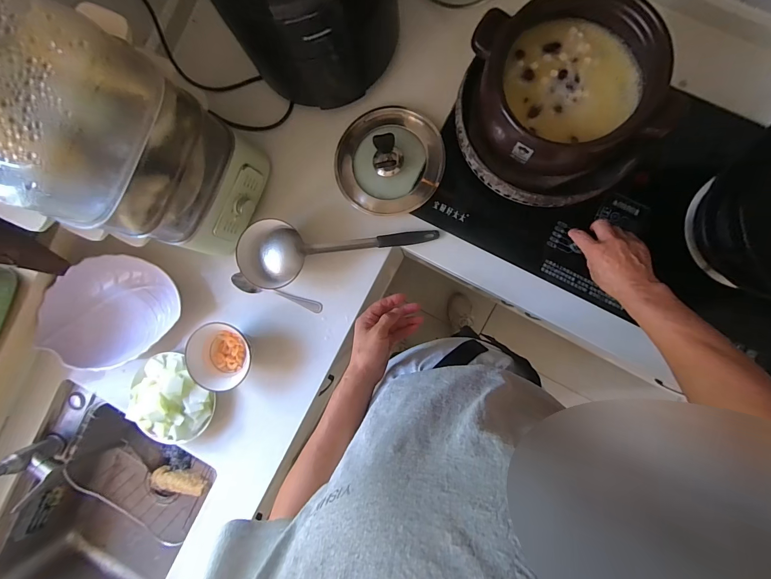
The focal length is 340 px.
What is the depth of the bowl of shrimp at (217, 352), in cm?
62.7
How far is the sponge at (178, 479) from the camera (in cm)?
73.1
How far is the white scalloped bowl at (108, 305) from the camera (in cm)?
64.7
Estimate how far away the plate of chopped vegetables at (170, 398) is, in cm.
64.7
